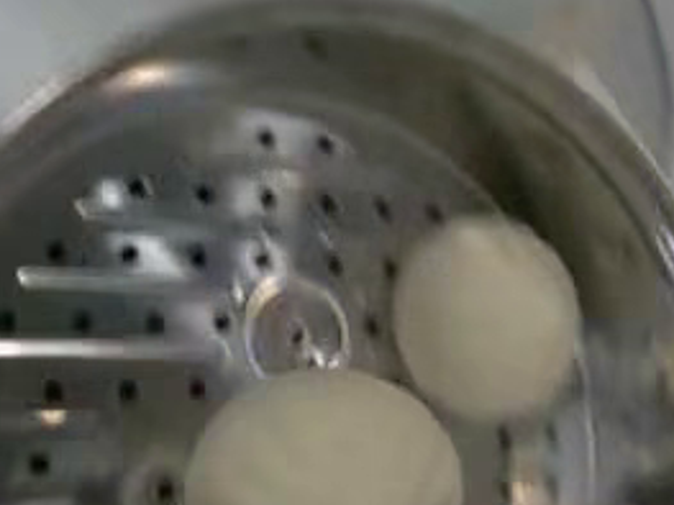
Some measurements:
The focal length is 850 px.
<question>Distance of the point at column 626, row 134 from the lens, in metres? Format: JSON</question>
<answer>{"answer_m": 0.314}</answer>
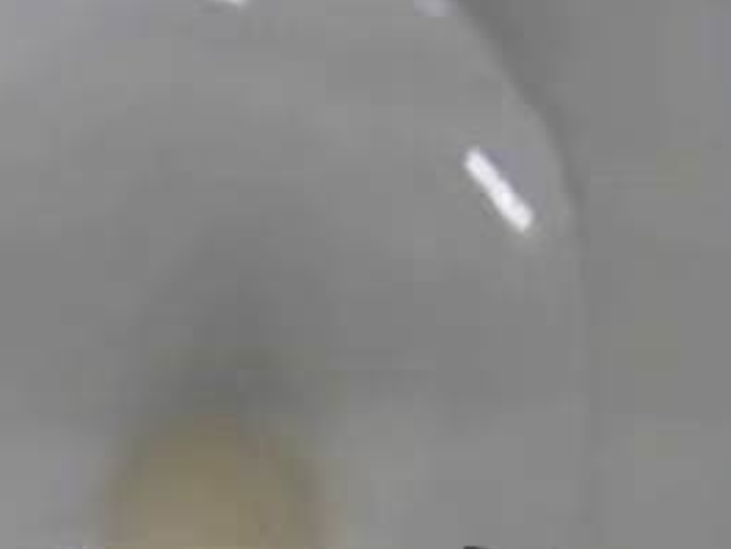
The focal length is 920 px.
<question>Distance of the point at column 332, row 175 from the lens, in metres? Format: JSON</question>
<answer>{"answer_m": 0.344}</answer>
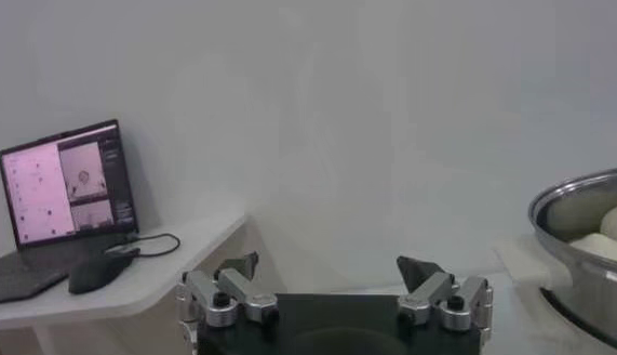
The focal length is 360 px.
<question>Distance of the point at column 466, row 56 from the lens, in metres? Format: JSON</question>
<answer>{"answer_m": 0.630}</answer>
